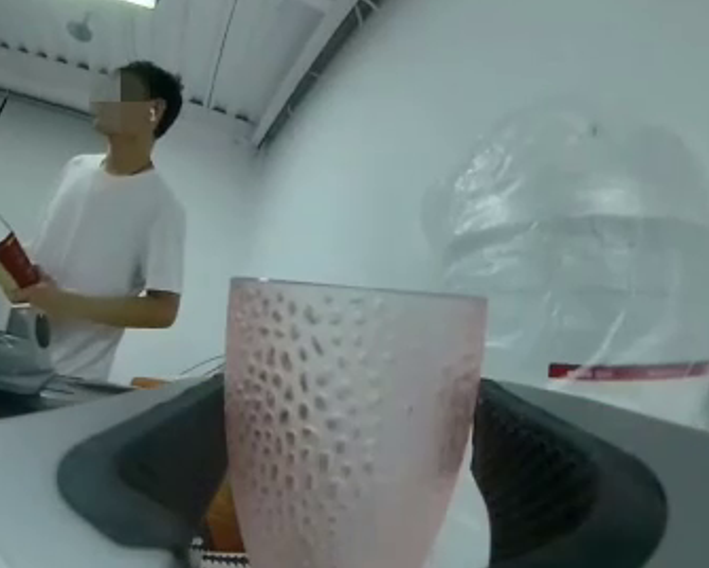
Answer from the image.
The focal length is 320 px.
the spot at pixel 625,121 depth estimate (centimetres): 15.4
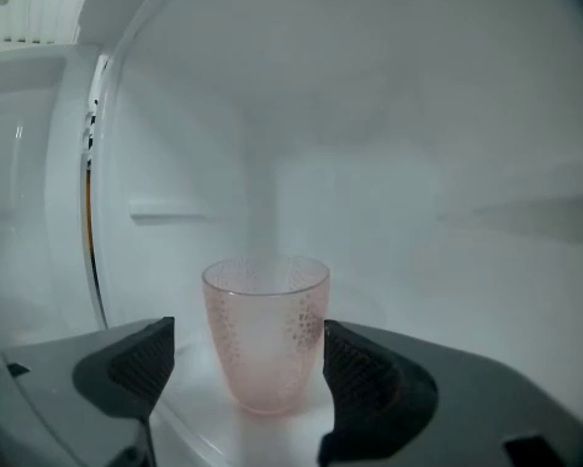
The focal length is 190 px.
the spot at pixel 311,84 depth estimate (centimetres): 16.5
